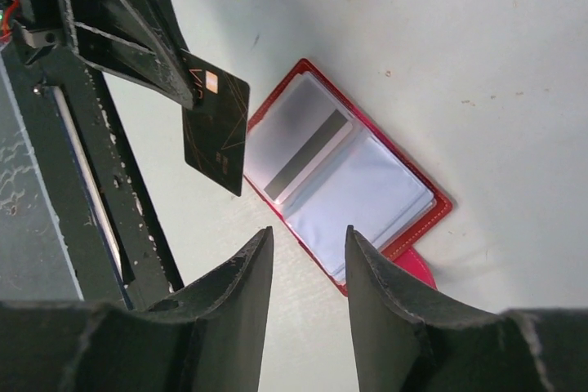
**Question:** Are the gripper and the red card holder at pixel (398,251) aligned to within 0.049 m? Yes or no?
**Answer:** no

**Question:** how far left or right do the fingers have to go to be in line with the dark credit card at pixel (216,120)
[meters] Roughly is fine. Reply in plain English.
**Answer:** The lateral shift required before the jaws line up with the dark credit card at pixel (216,120) is 0.06 m left.

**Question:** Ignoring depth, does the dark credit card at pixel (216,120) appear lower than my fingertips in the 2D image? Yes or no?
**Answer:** No.

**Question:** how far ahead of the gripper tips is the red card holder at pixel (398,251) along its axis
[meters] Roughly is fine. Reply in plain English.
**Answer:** Projected onto the approach axis, the distance from the fingertips to the red card holder at pixel (398,251) comes to 0.04 m.

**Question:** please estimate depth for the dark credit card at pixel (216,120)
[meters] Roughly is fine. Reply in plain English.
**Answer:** The depth of the dark credit card at pixel (216,120) is 0.21 m.

